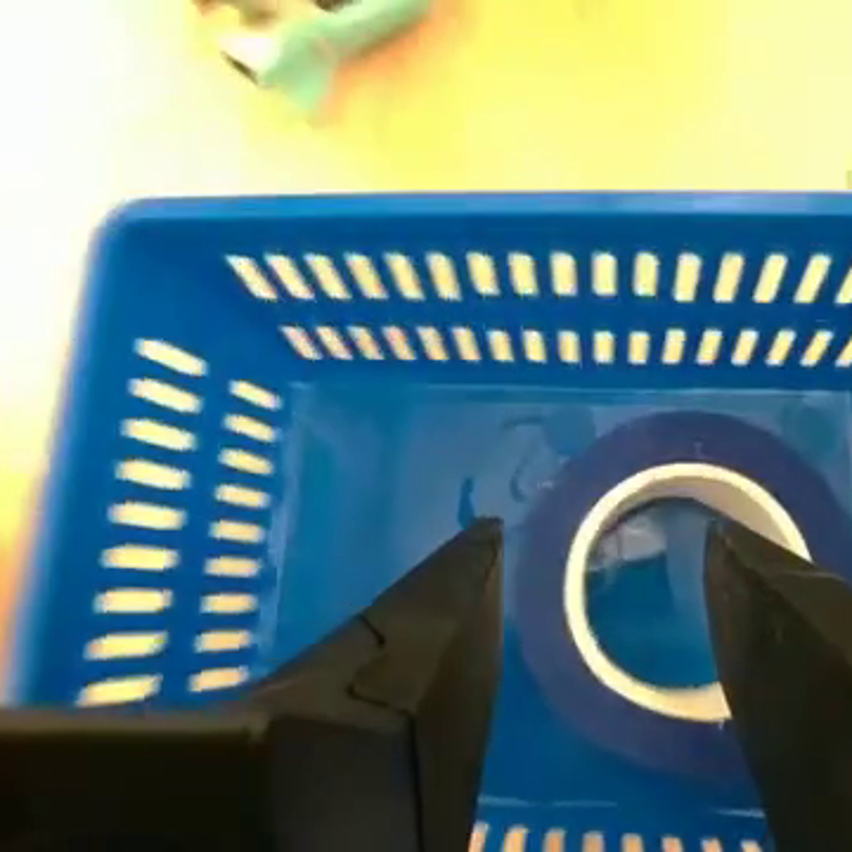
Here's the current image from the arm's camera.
Input: Determine if the blue tape roll at (779, 483) is positioned left of the end effector.
[1] Yes
[2] No
Output: [2] No
Input: The blue tape roll at (779, 483) — how far ahead of the fingertips along the approach axis?
[1] 4.4 cm
[2] 9.7 cm
Output: [1] 4.4 cm
